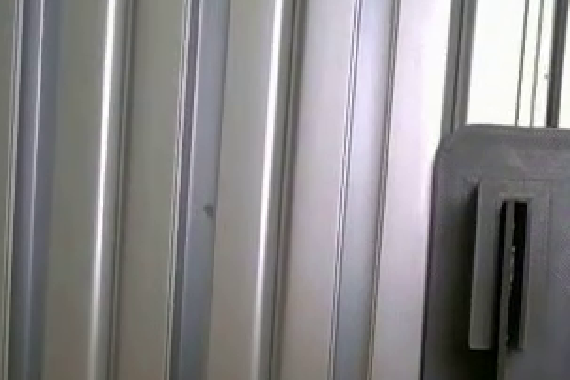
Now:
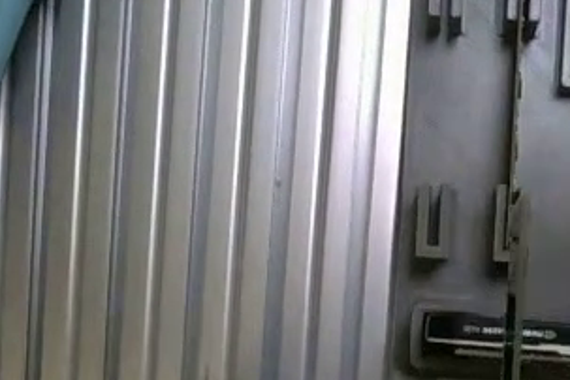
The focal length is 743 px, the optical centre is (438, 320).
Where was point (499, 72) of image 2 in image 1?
out of view
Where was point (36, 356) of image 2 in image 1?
out of view
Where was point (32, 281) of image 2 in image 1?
out of view
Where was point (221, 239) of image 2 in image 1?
out of view
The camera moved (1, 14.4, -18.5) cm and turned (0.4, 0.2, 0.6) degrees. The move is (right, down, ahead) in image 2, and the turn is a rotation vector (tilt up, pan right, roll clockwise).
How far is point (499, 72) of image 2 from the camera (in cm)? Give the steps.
Match in image 1: out of view, so can't triangulate
Estimated depth ≈ 36.0 cm
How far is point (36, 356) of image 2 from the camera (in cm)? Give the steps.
Match in image 1: out of view, so can't triangulate
Estimated depth ≈ 37.4 cm
